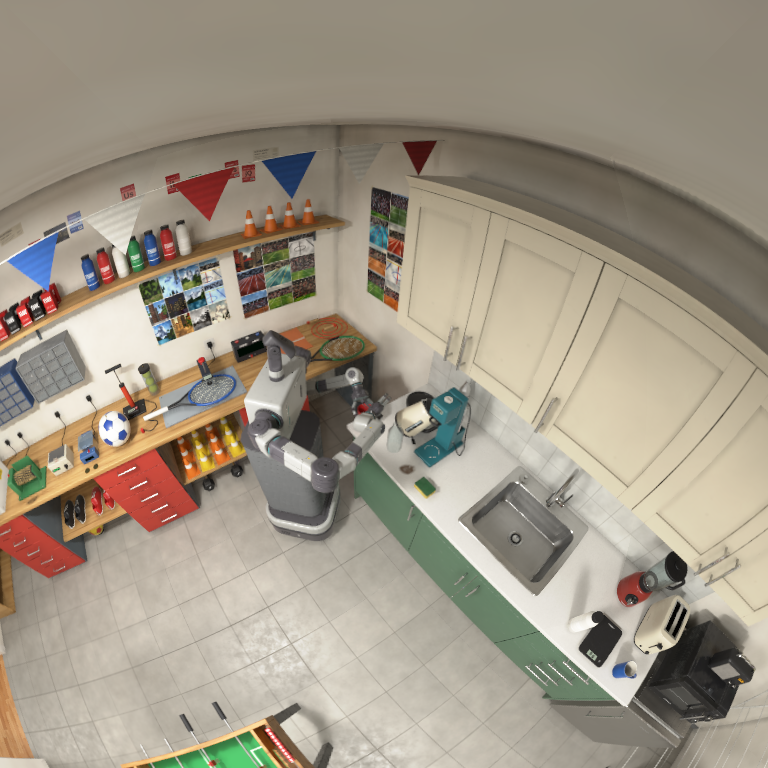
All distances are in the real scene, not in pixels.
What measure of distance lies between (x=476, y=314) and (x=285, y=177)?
851 millimetres

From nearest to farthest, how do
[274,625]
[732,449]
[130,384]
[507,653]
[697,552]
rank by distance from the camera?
1. [732,449]
2. [697,552]
3. [507,653]
4. [274,625]
5. [130,384]

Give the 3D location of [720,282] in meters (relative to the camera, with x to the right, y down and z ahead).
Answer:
(1.055, -0.318, 0.634)

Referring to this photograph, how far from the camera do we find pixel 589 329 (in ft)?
2.74

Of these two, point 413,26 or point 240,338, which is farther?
point 240,338

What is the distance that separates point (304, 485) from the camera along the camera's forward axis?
1794 mm

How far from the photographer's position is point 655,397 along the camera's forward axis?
28.56 inches

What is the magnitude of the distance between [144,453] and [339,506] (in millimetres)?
1452

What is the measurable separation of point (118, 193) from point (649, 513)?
109.19 inches

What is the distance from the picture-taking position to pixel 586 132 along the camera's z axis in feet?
0.90

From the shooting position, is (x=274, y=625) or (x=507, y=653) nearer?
(x=507, y=653)

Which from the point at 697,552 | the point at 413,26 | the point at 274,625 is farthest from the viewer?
the point at 274,625

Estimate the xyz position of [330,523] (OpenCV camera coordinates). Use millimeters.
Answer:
(-359, 937, 2100)

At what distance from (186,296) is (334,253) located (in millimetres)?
1134

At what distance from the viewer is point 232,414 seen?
2.60 m

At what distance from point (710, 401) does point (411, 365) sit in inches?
70.33

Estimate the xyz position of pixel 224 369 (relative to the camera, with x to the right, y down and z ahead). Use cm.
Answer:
(-110.8, -10.1, 214.9)

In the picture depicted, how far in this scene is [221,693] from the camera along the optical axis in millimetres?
1276

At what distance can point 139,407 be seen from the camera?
1.82 meters

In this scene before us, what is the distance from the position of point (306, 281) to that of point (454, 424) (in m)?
1.56

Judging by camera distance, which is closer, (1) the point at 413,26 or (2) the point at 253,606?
(1) the point at 413,26

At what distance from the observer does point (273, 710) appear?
1.26 metres

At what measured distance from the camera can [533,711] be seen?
1.26 metres
